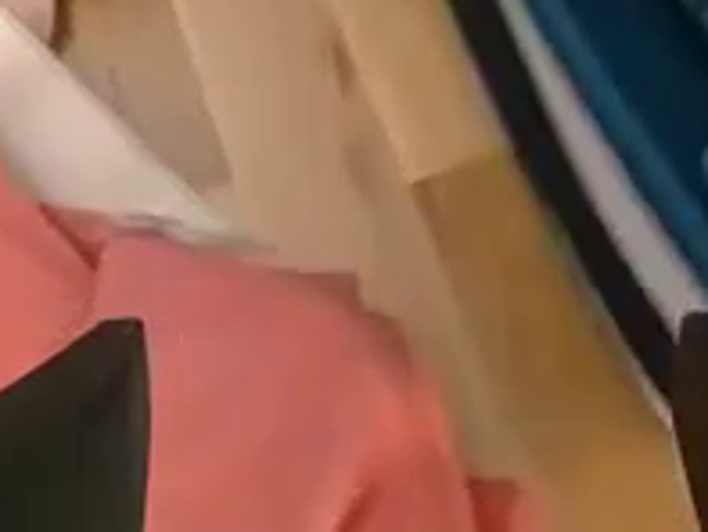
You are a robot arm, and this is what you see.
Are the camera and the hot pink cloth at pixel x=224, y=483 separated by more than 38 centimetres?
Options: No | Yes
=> No
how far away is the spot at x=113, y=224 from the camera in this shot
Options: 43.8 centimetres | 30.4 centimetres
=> 30.4 centimetres
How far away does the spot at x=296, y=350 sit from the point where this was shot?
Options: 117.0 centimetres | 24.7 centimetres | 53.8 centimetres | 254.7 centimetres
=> 24.7 centimetres
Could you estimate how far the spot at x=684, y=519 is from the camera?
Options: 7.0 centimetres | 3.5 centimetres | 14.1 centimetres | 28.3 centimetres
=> 28.3 centimetres
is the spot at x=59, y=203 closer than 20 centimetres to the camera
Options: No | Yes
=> No
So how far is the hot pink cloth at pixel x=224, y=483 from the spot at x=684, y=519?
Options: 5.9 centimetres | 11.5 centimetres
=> 11.5 centimetres
